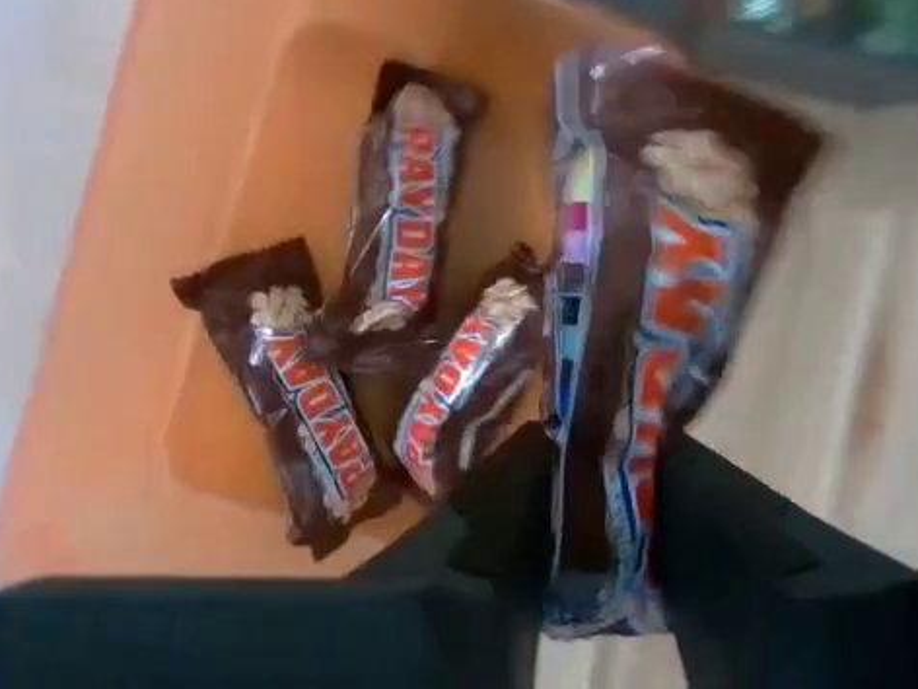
What lateral and vertical jog brings the TCP onto the line toward the dark brown candy bar @ (644,339)?
A. right 0.4 centimeters / down 2.6 centimeters
B. right 0.4 centimeters / up 2.6 centimeters
Answer:
B.
With depth held fixed, what translation aligns the gripper with the orange bucket @ (125,281)?
A. left 15.2 centimeters / up 0.4 centimeters
B. right 15.2 centimeters / up 0.4 centimeters
Answer:
A.
How far ahead of the fingertips is the orange bucket @ (125,281), measured along the gripper's pointing direction?
A. 10.7 centimeters
B. 21.9 centimeters
Answer:
A.
